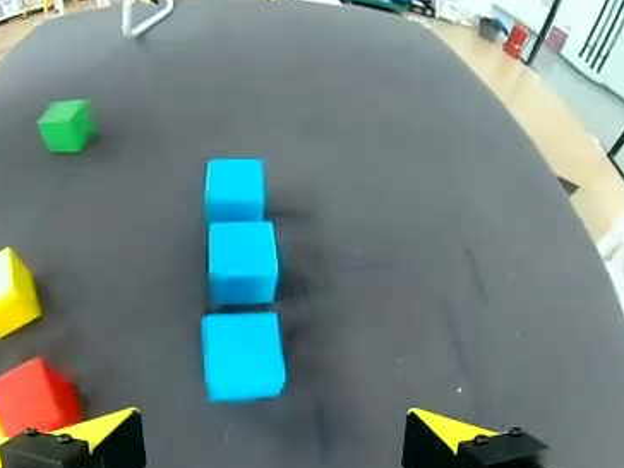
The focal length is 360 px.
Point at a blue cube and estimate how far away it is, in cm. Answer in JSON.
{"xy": [244, 350], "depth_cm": 13.6}
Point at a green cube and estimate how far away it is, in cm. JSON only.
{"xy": [67, 127], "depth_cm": 20.4}
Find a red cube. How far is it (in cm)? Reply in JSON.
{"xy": [33, 395], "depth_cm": 11.3}
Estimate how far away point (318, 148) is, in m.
0.241
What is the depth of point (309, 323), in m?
0.173
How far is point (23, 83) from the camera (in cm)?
28.3
